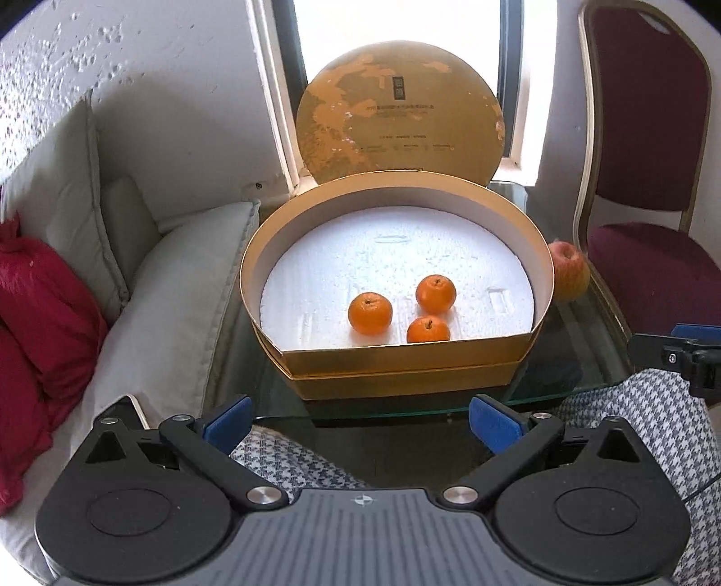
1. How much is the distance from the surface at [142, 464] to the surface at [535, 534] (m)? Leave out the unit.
0.084
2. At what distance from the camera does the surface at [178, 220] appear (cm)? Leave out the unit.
64.5
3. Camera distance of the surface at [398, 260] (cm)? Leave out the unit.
44.7
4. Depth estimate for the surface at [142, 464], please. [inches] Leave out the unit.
2.4
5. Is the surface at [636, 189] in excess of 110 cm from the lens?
no
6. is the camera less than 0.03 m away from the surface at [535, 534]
no
